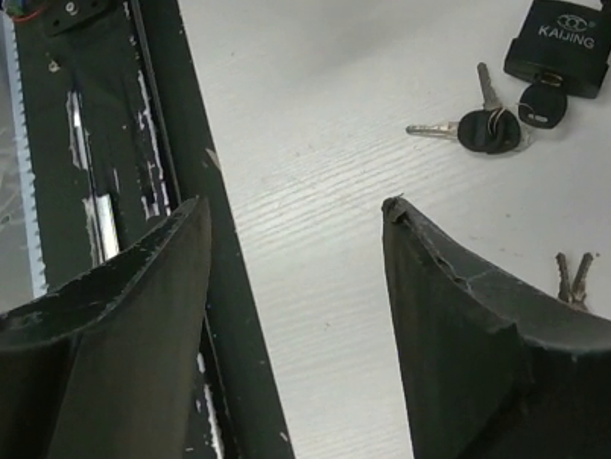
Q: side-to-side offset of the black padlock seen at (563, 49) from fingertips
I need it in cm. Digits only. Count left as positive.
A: -15.4
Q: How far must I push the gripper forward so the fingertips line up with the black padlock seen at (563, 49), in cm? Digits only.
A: 17.8
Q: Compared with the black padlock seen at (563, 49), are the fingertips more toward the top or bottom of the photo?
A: bottom
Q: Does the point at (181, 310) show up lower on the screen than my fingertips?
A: yes
